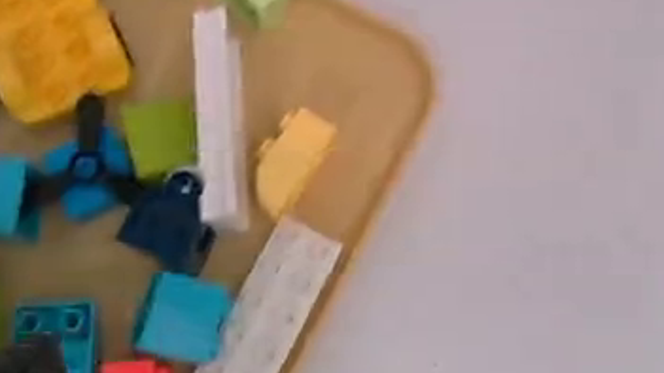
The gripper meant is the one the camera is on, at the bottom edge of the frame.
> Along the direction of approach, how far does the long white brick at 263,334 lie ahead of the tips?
~6.8 in.
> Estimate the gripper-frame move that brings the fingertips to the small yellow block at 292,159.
Left: 1.9 in, down: 3.8 in and forward: 8.3 in.
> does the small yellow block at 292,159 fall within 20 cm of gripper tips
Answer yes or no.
No.
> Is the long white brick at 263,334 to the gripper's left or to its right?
Left.
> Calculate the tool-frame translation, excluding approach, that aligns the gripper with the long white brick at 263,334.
Left: 2.3 in and down: 6.4 in.
